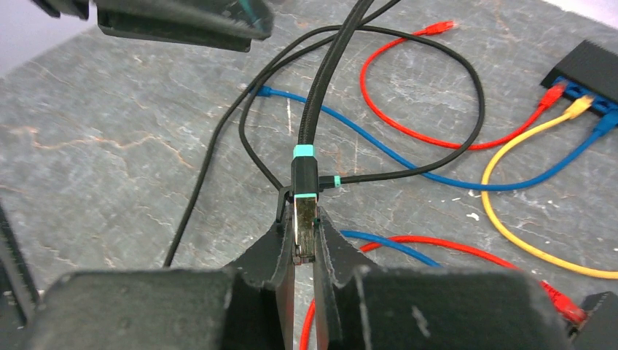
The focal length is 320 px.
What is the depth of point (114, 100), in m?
0.417
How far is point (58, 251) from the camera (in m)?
0.317
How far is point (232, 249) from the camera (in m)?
0.303
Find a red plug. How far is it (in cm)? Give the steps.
Position in the image: (554, 92)
Opposite edges: (539, 108), (564, 83)
Apparent size = √((564 - 539)² + (108 - 83)²) = 35 px
True size ≈ 4.0 cm
Depth = focal length × true size / apparent size = 320 × 4.0 / 35 = 36.6 cm
